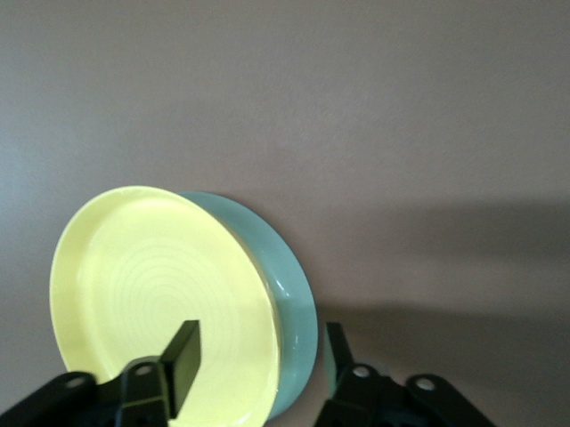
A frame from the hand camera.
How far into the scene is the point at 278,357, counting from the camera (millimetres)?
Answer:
189
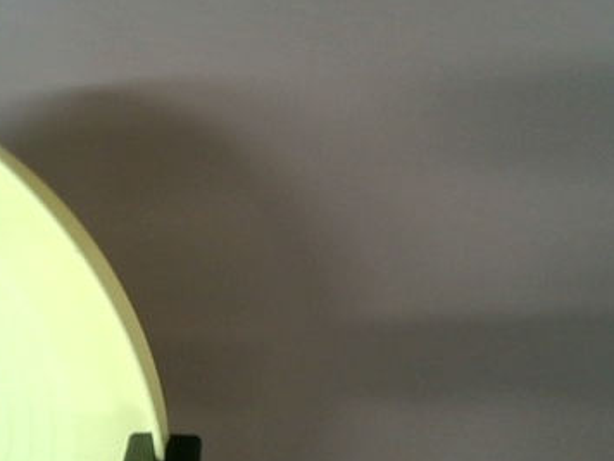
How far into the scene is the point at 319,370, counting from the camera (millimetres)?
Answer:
249
